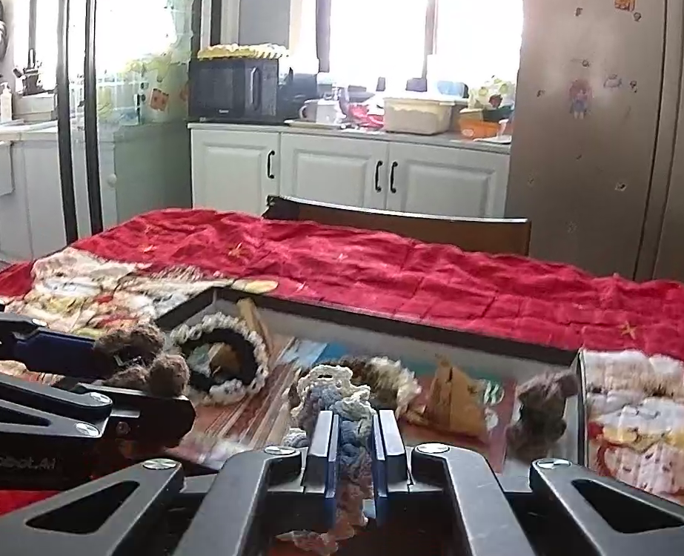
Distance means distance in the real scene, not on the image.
Give me the direct distance from the point at (113, 324) to the point at (270, 59).
The distance is about 1.80 m.
Give me the direct distance from the point at (145, 147) to the point at (344, 53).
The distance is about 1.00 m.
Give me the direct distance from the point at (108, 172) to the point at (210, 227).
The distance is about 1.55 m.
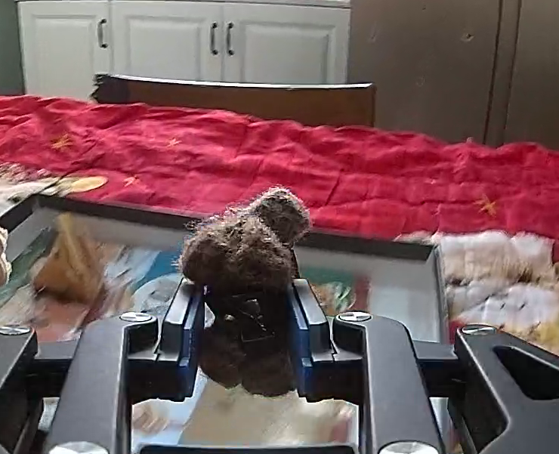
Give me the direct distance from the point at (293, 111) to the point at (467, 400).
The distance is about 0.77 m.
Give me the direct distance from the point at (139, 263) to the point at (123, 64).
The distance is about 1.78 m.
Give me the direct distance from the point at (335, 440) to the point at (187, 134).
The distance is about 0.45 m.
